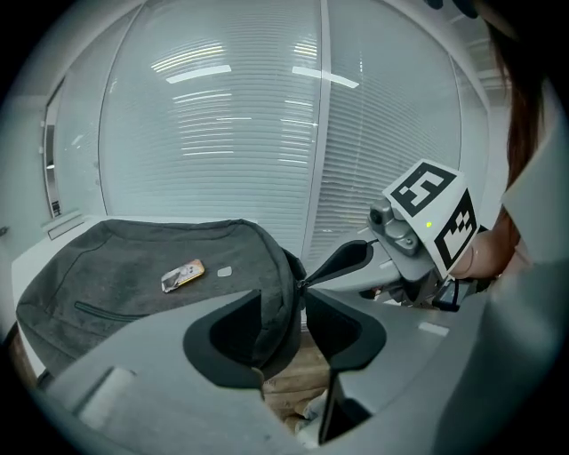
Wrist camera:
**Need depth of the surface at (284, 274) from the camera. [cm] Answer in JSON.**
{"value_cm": 16}

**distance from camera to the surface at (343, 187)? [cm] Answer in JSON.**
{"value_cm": 51}

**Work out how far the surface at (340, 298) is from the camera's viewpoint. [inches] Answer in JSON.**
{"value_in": 3}

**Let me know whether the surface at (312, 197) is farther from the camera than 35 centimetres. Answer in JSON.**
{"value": true}

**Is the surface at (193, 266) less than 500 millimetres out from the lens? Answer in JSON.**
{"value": true}

